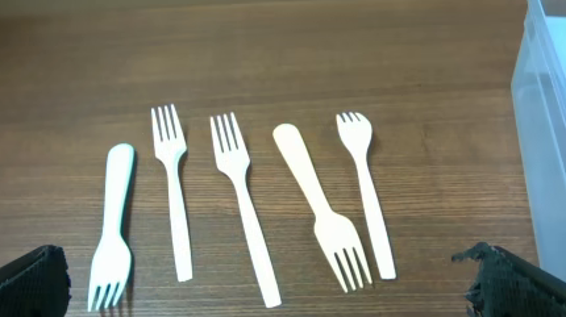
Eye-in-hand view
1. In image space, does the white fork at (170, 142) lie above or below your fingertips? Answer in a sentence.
In the shot, the white fork at (170, 142) is above the fingertips.
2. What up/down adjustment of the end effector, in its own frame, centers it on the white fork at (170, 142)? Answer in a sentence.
In the end effector's frame, the vertical correction needed to align with the white fork at (170, 142) is 4.5 in down.
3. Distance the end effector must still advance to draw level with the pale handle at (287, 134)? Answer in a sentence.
I'd say 10.1 in.
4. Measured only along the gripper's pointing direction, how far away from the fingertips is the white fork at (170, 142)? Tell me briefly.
10.1 in more.
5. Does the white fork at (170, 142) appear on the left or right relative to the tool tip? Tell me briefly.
Left, judging by the image.
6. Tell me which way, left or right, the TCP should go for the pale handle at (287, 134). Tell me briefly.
Right!
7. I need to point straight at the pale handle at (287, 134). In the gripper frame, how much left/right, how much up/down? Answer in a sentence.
Shift 0.4 in to the right and 4.2 in down.
